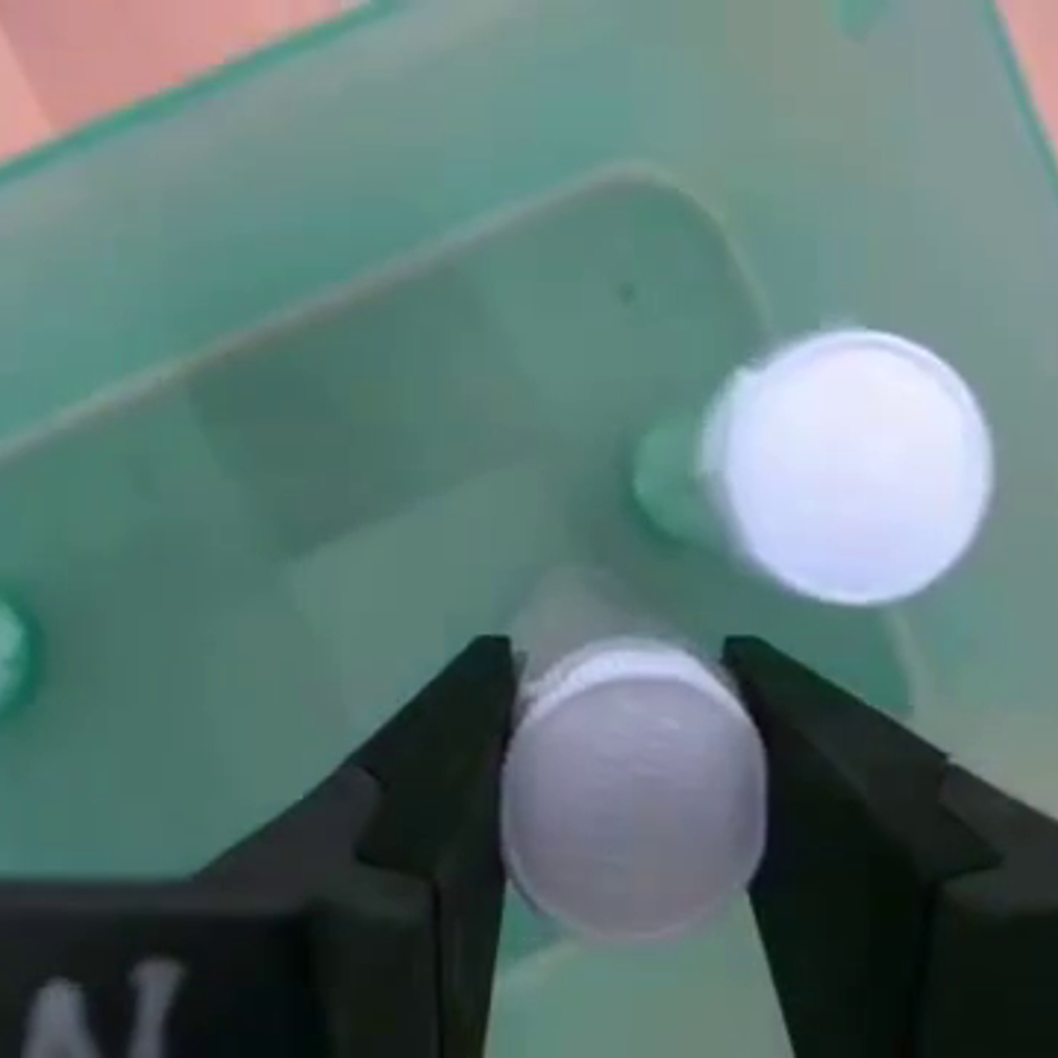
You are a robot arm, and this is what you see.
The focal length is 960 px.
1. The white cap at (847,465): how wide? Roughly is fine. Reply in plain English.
Width-wise, the white cap at (847,465) comes in at 28 mm.
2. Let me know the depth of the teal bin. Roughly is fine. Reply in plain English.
The teal bin has a depth from the camera of 150 mm.
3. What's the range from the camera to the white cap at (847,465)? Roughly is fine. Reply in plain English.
The white cap at (847,465) is at a depth of 93 mm.
